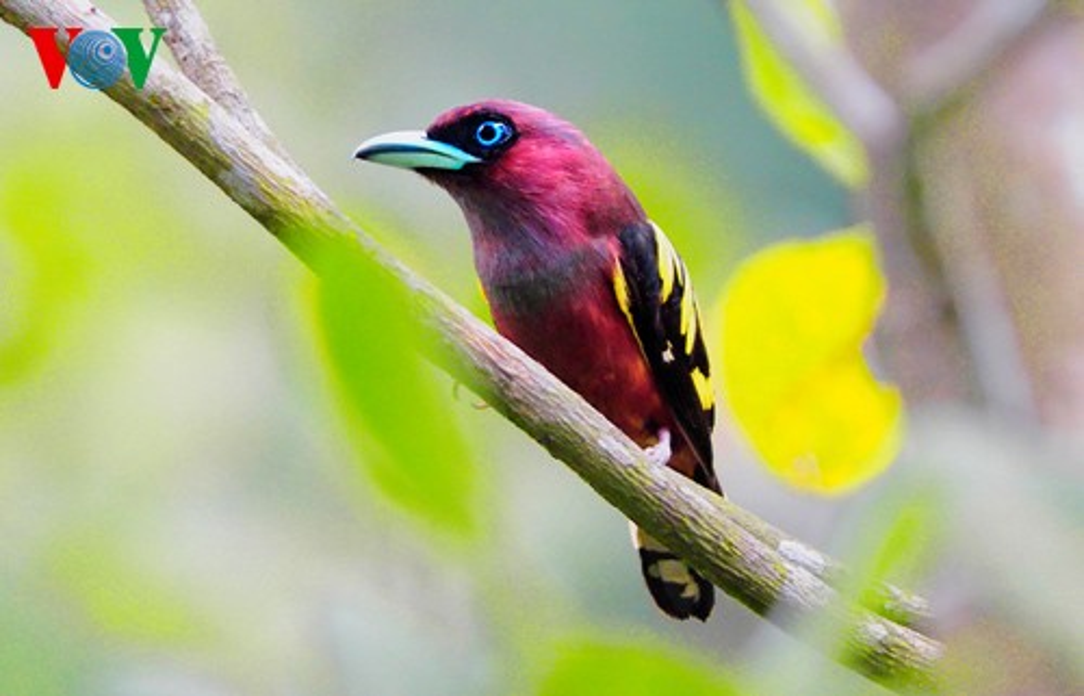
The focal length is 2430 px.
Query: Checking: how far is the green leaf seen at (393, 395) from the yellow leaf seen at (809, 363)? [millimeters] Tell me briefly.
Result: About 275 mm.
Query: Estimate depth: the yellow leaf seen at (809, 363). [millimeters] Tell me briefly.
Result: 922 mm or so.
Query: I need to know: is the green leaf seen at (393, 395) nearer the camera than pixel (74, 37) is? Reply YES or NO.
Result: YES
Query: Pixel (894, 40) and pixel (31, 285): which is further from the camera? Tell me briefly.
Result: Pixel (894, 40), by depth.
Query: How far does pixel (681, 521) lie from the point of view of this shot? [millimeters] Tell me briefly.
Result: Depth: 1013 mm.
Query: how far apart pixel (681, 521) and pixel (894, 40)
[millimeters] Tell me briefly.
Result: The distance is about 217 mm.
Query: What is the direct line distance between pixel (74, 37) and pixel (31, 285)? [millimeters] Tell me briefly.
Result: 168 mm or so.
